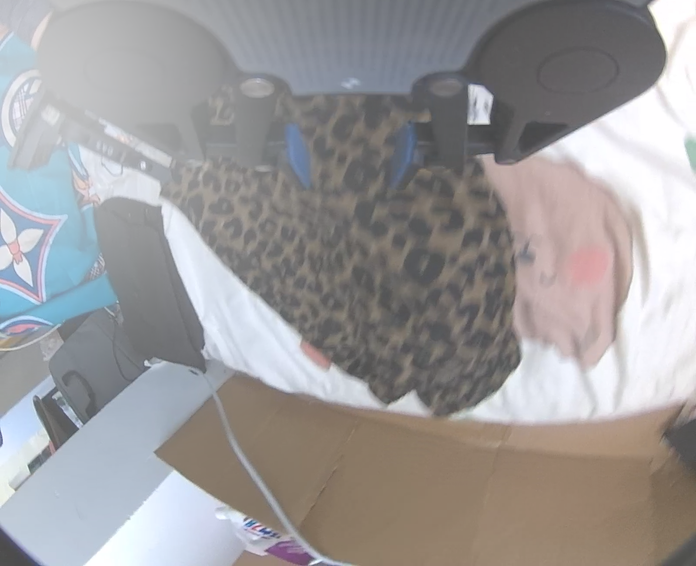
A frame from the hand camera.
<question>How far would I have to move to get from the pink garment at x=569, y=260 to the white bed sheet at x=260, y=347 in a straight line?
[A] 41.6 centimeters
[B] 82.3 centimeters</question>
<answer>[A]</answer>
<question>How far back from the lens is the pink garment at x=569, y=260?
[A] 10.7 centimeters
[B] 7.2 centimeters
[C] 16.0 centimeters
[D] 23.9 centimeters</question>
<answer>[D]</answer>
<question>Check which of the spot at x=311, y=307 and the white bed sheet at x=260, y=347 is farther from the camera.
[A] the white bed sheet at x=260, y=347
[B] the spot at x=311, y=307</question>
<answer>[A]</answer>
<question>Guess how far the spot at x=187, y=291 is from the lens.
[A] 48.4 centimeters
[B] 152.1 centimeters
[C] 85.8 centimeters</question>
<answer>[A]</answer>
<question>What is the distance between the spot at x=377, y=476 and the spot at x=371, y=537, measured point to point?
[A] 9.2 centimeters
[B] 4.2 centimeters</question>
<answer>[A]</answer>
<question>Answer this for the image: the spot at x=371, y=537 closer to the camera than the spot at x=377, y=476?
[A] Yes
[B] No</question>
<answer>[A]</answer>
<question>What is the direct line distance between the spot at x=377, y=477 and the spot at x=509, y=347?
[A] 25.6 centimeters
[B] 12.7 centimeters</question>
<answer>[A]</answer>
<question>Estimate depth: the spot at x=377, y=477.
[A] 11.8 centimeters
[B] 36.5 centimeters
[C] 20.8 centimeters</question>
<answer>[B]</answer>
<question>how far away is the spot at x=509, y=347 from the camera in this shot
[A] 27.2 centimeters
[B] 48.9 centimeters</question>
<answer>[A]</answer>
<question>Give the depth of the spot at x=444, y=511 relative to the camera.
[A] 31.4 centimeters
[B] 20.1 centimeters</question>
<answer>[A]</answer>
